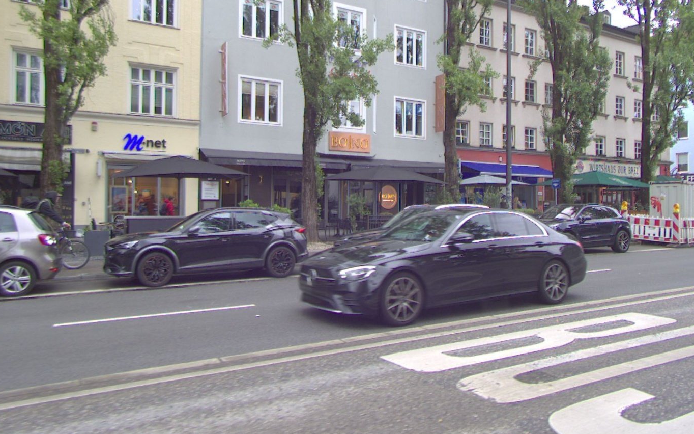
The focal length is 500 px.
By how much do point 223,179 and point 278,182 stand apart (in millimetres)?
4332

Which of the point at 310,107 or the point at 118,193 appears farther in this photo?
the point at 118,193

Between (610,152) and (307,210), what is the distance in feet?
92.1

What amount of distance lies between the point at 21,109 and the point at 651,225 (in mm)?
25003

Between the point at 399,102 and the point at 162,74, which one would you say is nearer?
the point at 162,74

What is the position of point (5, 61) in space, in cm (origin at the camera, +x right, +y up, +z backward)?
(-1256, 546, -1782)

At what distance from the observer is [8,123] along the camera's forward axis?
58.6 feet

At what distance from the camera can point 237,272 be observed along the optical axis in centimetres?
1117

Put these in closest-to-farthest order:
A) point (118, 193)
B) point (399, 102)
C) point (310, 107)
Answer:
1. point (310, 107)
2. point (118, 193)
3. point (399, 102)

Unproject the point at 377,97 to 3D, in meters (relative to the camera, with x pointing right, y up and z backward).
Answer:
(1.60, 6.11, -26.30)

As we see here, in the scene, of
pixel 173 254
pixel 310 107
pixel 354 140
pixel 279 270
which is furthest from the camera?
pixel 354 140

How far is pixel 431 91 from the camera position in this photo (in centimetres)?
2816

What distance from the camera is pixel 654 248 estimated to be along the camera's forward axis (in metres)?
16.7

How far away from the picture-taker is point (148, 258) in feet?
32.0

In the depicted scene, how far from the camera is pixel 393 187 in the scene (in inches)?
1064

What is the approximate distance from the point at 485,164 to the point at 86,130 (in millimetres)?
20380

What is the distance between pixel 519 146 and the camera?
1254 inches

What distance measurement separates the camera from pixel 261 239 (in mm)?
10904

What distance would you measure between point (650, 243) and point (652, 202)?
11.6 ft

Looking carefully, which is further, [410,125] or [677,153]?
[677,153]

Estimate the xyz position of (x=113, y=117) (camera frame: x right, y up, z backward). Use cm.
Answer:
(-940, 382, -1974)

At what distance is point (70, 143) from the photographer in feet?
62.3

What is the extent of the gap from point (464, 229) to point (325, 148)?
16.2 m
